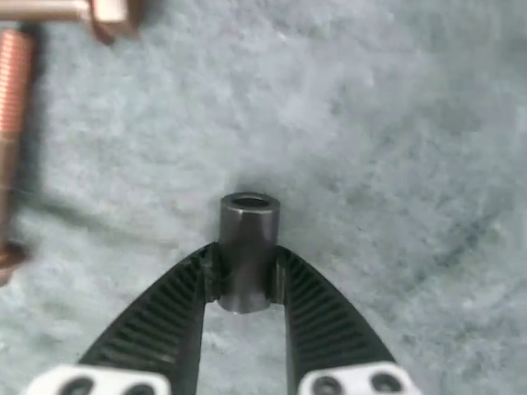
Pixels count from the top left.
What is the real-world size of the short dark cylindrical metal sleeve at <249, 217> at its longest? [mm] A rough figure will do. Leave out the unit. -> 38
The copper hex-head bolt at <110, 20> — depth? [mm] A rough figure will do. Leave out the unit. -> 92
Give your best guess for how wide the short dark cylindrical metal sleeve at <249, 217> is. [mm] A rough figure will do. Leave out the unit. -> 17
